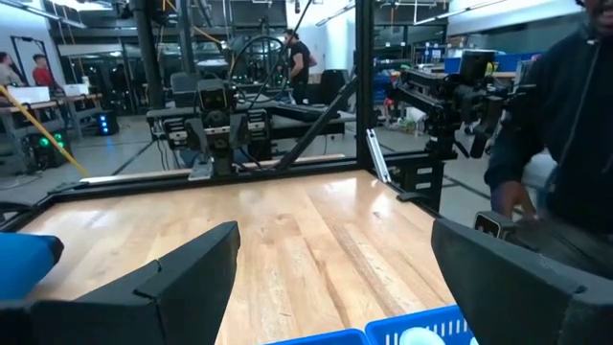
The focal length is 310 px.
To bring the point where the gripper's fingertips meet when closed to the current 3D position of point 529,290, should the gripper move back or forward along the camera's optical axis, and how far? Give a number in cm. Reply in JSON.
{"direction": "back", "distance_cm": 4.3}

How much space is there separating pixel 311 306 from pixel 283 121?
96.1 cm

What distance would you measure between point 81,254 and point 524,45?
217.12 inches

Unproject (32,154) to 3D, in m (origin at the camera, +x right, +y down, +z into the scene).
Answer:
(-3.783, -0.284, 4.189)

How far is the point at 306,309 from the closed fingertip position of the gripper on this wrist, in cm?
27.0

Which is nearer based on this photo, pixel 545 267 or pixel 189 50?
pixel 545 267

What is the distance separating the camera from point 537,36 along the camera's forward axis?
422.9cm

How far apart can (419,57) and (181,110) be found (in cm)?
469.0

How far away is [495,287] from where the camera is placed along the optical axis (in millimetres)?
76

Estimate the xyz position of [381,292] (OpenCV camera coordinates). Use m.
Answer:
(0.086, 0.139, 0.367)

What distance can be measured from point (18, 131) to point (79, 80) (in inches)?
48.71

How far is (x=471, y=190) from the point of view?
2.759 metres

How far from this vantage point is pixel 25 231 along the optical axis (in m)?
0.561

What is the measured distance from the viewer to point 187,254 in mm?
77

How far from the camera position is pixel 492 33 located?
4.550 m

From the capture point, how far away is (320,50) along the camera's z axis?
498.3 cm

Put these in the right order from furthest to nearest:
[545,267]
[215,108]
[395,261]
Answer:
1. [215,108]
2. [395,261]
3. [545,267]

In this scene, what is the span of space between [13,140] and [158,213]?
194.31 inches

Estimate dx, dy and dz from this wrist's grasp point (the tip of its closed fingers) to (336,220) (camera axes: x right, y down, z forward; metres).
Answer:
(0.039, 0.062, 0.443)

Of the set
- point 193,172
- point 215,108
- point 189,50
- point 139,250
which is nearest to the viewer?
point 139,250

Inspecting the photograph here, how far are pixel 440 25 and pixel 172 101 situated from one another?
16.259 feet

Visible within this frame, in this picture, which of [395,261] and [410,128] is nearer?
[395,261]

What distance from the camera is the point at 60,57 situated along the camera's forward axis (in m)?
4.713

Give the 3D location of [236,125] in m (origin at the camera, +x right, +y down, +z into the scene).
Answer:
(-0.129, -0.089, 0.550)

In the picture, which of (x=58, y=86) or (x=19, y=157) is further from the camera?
(x=58, y=86)

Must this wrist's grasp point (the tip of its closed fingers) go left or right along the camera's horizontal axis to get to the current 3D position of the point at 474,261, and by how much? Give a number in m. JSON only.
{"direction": "right", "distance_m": 0.035}

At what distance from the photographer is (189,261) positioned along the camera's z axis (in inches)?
2.88
